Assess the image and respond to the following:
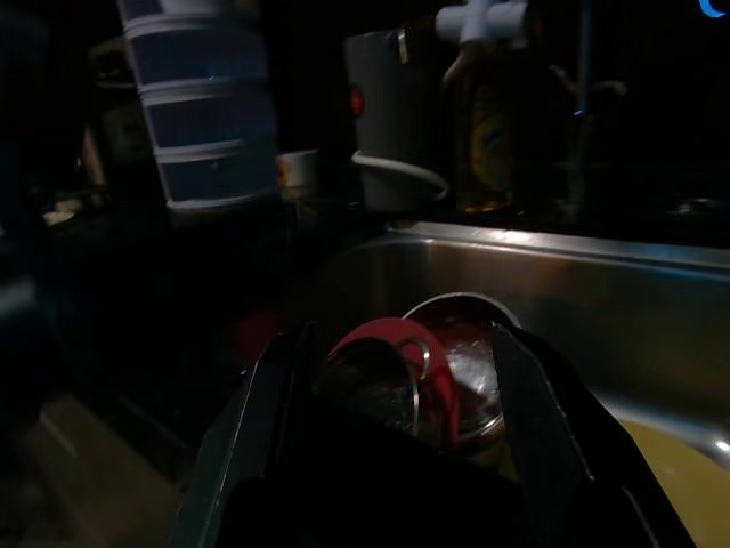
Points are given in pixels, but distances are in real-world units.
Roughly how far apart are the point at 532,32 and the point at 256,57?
22.43 inches

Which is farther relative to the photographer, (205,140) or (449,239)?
(205,140)

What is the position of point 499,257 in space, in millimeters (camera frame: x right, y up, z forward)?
(159, 13, 548)

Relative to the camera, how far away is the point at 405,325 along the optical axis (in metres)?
0.470

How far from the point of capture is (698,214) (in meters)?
0.474

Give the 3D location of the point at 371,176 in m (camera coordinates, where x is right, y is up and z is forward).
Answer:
(0.009, 0.130, 0.656)

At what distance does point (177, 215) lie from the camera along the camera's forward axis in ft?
2.684

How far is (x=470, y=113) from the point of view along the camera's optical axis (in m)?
0.558

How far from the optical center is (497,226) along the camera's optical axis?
0.575 meters

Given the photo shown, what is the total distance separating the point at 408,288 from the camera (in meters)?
0.623

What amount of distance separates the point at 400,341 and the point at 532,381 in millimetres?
358

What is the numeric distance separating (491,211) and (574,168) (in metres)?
0.124

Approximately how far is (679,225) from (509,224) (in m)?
0.175

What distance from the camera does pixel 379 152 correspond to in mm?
626

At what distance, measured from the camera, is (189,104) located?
75.8 cm

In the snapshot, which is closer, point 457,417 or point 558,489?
point 558,489

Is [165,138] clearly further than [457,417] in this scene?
Yes

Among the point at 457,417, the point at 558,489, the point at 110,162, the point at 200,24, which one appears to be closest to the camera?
the point at 558,489

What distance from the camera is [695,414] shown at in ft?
1.503

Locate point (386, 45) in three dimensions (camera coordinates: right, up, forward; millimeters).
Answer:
(26, 272, 563)

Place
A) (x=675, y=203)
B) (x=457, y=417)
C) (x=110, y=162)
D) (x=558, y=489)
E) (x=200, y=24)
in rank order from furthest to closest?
(x=110, y=162), (x=200, y=24), (x=675, y=203), (x=457, y=417), (x=558, y=489)

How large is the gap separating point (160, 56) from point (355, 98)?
37.7 centimetres

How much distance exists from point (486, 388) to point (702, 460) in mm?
204
